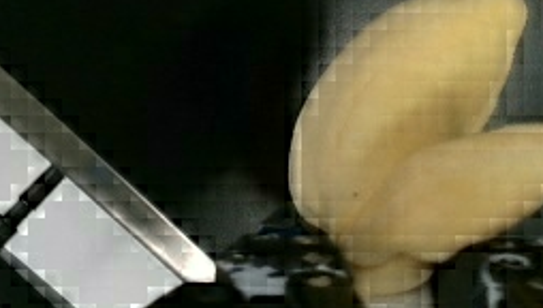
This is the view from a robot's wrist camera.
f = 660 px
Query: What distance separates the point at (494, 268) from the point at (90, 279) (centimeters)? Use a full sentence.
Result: The segment joining the point at (494, 268) and the point at (90, 279) has a length of 34 centimeters.
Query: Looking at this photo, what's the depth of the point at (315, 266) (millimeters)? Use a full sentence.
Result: From where the picture was taken, the point at (315, 266) is about 127 millimeters away.
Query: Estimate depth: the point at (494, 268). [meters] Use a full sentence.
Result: The point at (494, 268) is at a depth of 0.14 meters.
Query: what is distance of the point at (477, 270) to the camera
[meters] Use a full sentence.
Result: Looking through the camera, the point at (477, 270) is about 0.14 meters away.
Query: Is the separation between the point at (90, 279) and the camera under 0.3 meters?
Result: No.
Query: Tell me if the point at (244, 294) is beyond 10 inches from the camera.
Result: No.
